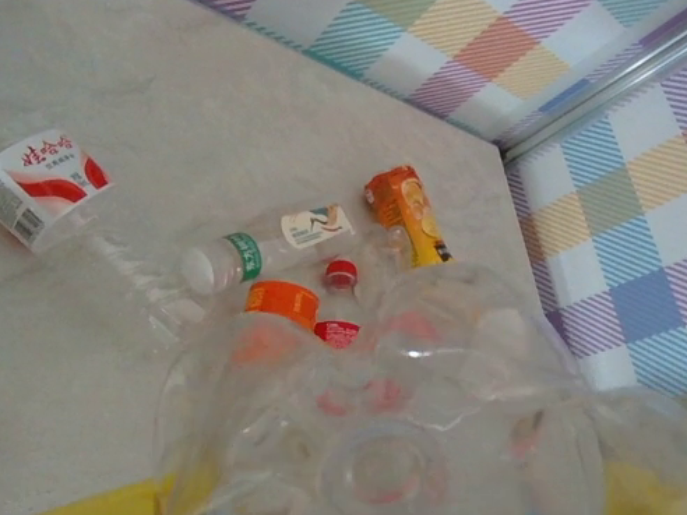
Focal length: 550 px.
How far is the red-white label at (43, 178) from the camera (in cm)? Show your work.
True size: about 6.6 cm
Endpoints: (1, 222), (76, 145)
Apparent size = sqrt((76 - 1)^2 + (222 - 145)^2) = 107 px
Depth = focal length * true size / apparent size = 550 * 6.6 / 107 = 33.9 cm
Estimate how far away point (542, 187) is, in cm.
94.1
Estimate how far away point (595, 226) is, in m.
0.86
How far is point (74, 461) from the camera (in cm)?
34.0
